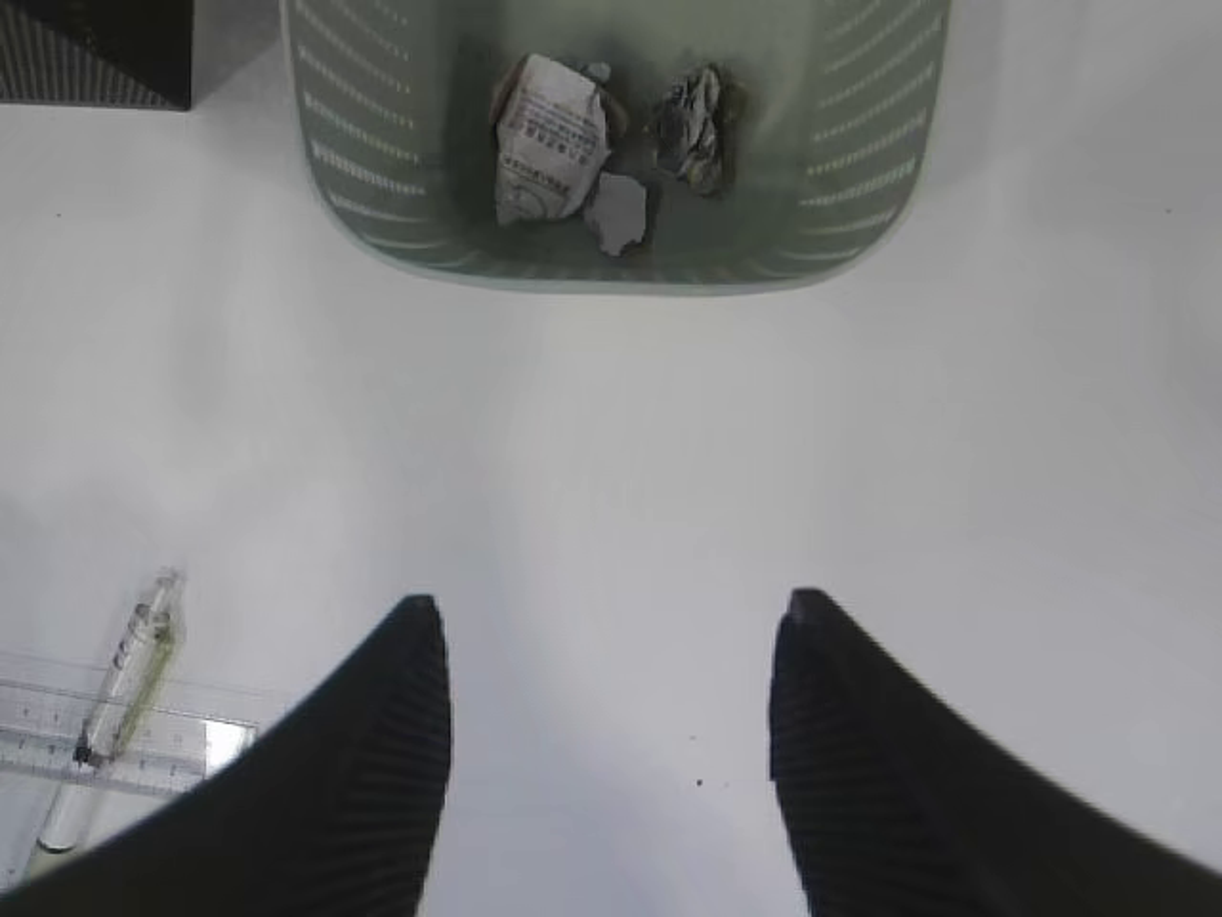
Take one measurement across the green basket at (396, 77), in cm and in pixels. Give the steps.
True span: about 14.6 cm
Edge pixels: (304, 146), (925, 146)
Span in the image = 925 - 304 = 621 px
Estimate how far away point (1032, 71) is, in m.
0.308
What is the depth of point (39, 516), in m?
0.313
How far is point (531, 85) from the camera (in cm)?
28.0
